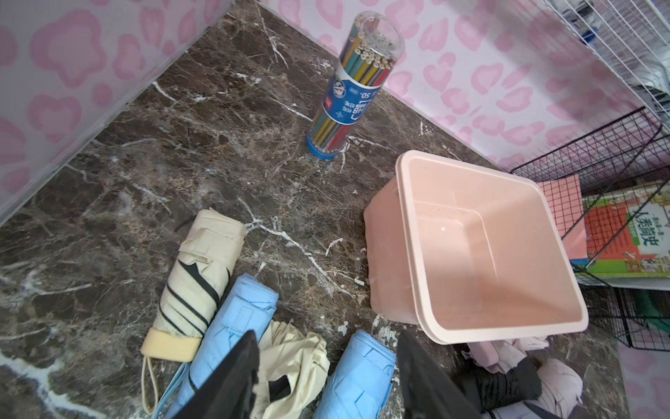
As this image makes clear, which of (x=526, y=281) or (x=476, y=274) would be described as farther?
(x=476, y=274)

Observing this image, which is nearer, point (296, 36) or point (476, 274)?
point (476, 274)

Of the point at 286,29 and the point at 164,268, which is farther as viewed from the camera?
the point at 286,29

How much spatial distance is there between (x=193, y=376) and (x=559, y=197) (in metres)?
0.800

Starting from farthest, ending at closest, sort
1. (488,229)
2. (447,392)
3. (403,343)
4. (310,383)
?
(488,229), (310,383), (403,343), (447,392)

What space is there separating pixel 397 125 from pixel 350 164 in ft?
0.584

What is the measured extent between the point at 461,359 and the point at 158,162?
559 mm

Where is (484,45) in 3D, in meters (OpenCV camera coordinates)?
(0.312, -0.302, 0.464)

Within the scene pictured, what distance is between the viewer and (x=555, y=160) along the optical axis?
0.588 m

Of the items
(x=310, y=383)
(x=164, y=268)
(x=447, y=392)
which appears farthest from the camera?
(x=164, y=268)

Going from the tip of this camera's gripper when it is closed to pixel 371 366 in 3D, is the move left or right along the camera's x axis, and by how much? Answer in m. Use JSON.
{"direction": "right", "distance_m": 0.056}

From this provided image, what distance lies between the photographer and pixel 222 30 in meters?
0.450

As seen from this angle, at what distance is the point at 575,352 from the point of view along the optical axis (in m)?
0.502

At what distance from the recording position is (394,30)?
27.7 cm

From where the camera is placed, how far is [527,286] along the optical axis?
0.380 meters

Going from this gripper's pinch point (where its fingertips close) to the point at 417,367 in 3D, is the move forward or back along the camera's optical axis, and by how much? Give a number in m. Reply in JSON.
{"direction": "back", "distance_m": 0.022}

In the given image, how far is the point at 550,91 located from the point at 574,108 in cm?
6.8

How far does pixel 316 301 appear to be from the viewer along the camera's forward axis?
346 millimetres

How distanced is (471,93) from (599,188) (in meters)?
0.421

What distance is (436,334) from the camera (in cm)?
23.2

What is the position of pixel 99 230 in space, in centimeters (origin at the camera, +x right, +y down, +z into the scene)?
(-27.5, 2.5, 28.4)

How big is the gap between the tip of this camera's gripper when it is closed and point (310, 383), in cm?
17.5

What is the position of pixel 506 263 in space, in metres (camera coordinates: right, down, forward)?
(0.317, 0.091, 0.414)

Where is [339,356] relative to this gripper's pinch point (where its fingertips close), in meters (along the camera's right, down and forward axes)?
(0.017, 0.146, 0.238)

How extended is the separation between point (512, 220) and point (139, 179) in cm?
59.3

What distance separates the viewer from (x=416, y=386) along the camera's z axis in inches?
2.93

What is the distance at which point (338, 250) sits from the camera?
0.384 meters
